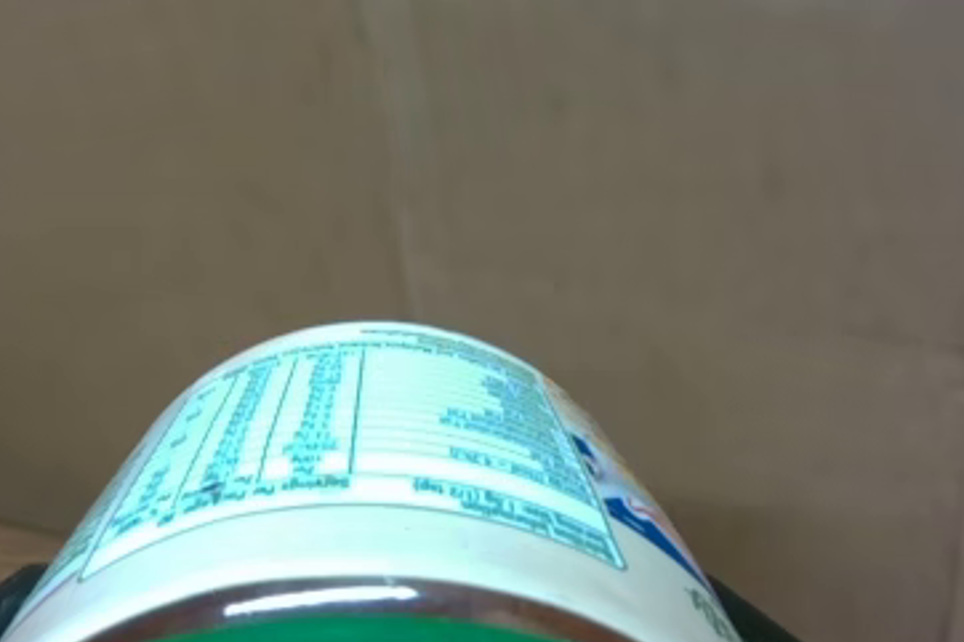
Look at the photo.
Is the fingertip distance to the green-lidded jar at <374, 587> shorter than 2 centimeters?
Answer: nope
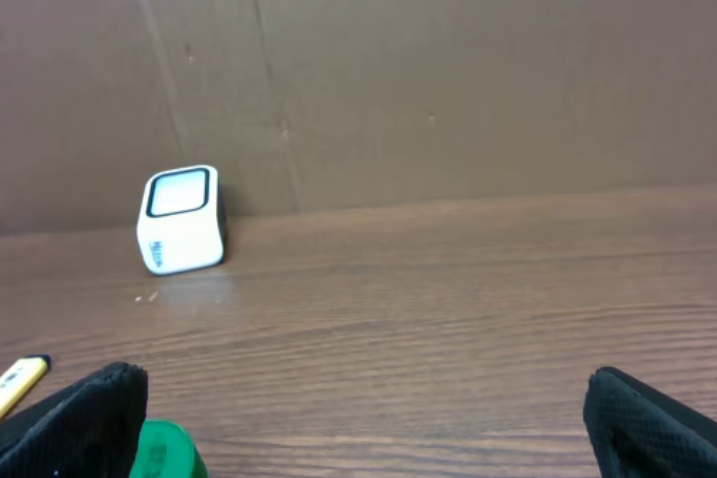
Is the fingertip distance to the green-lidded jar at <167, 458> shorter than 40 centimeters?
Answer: yep
